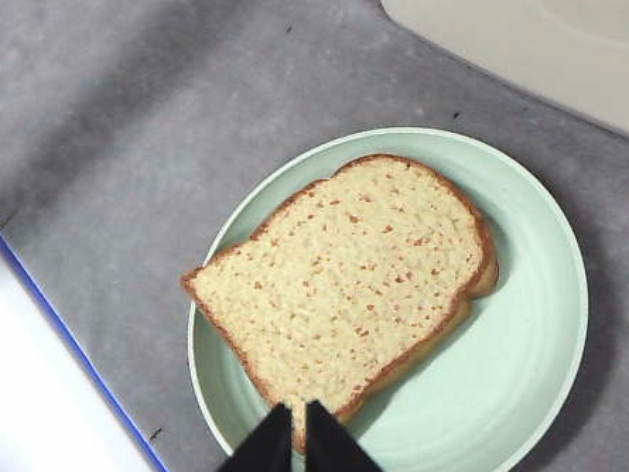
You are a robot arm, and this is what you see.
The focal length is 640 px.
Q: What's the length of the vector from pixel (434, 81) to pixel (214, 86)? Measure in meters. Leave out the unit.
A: 0.160
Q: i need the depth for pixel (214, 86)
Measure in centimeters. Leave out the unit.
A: 45.8
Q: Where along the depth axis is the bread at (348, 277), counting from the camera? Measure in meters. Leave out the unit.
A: 0.318
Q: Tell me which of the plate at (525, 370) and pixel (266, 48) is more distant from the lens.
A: pixel (266, 48)
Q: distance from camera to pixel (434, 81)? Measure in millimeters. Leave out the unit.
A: 389
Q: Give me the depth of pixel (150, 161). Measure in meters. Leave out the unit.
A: 0.450
